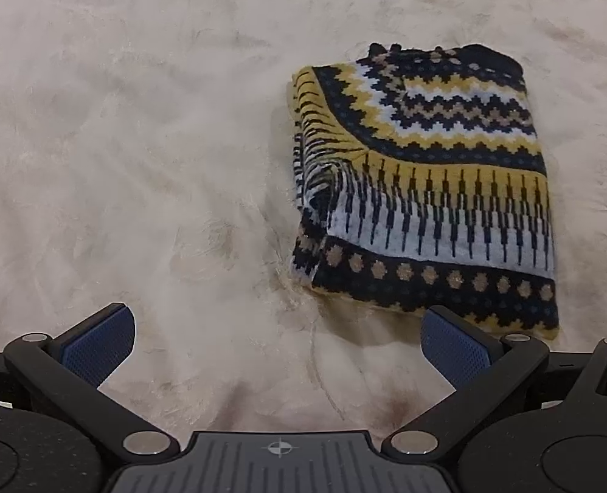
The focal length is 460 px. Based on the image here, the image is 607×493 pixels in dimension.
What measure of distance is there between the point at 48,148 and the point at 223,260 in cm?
21.2

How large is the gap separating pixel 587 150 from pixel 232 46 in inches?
15.70

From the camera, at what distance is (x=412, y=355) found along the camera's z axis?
0.985ft

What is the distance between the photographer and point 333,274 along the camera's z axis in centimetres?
29.0

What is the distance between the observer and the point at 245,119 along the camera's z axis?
0.415 m

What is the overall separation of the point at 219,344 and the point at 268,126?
206 millimetres

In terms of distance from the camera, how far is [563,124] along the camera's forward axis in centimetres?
41.6

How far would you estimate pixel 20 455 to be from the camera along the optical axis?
0.054 metres

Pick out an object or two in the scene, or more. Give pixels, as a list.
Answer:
- small knitted sweater (430, 177)

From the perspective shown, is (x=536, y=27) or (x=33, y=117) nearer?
(x=33, y=117)

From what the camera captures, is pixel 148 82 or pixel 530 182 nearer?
pixel 530 182

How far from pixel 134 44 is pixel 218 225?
0.899 ft

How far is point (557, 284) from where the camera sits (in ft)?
1.093

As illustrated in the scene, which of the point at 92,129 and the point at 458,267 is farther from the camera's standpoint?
the point at 92,129

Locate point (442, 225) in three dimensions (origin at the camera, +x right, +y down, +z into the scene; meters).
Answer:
(0.096, -0.014, 0.306)

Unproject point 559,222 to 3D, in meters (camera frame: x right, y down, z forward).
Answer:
(0.228, -0.017, 0.361)

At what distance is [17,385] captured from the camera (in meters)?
0.082

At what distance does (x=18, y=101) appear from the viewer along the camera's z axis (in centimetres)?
40.6
